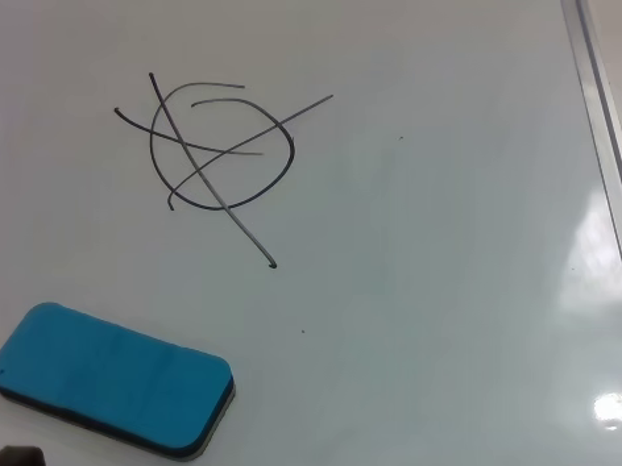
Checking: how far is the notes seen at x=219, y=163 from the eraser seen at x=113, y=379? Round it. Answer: 16 cm
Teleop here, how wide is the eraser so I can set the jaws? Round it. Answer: 5 cm
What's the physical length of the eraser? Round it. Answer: 11 cm
